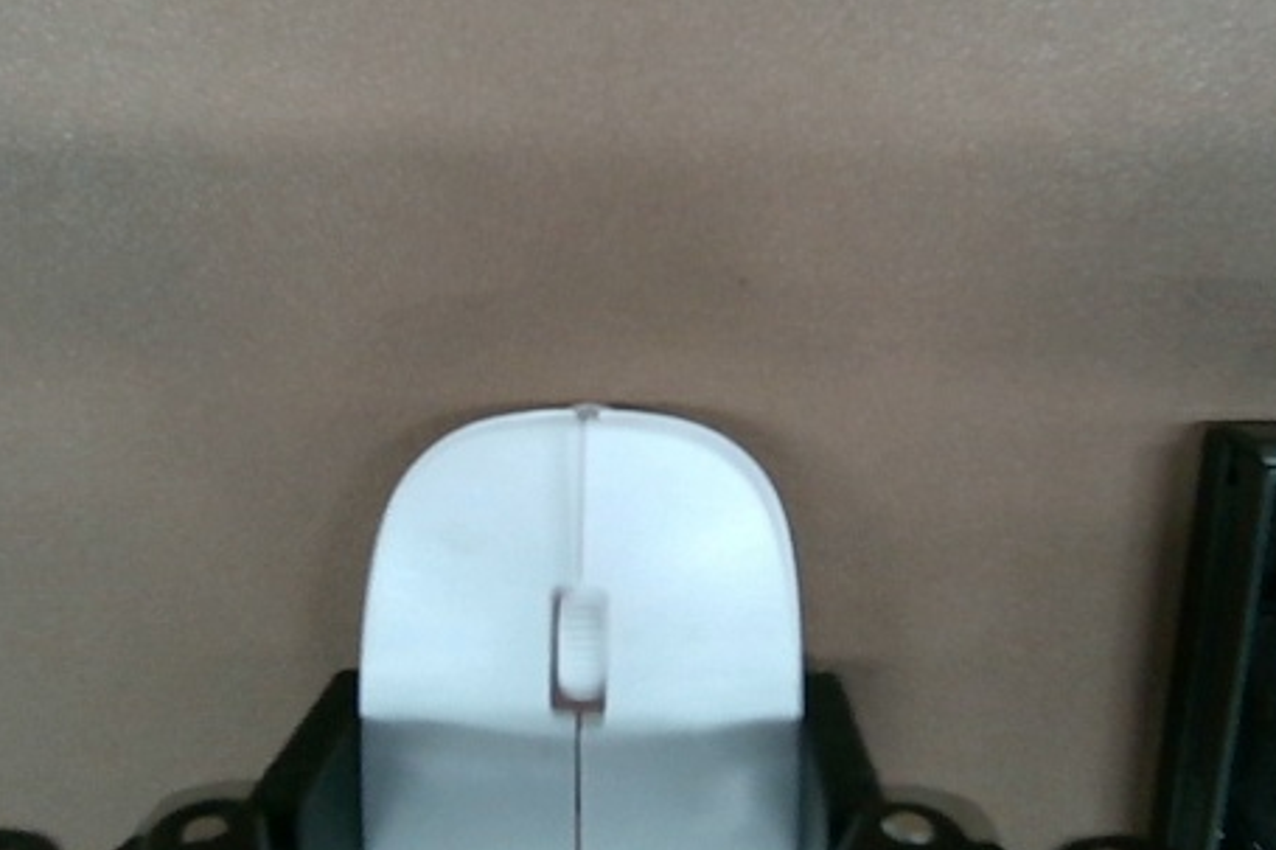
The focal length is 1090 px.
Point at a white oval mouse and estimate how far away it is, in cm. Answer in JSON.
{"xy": [579, 657], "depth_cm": 13.6}
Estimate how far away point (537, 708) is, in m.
0.14
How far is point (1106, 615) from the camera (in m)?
0.15
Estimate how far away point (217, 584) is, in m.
0.15
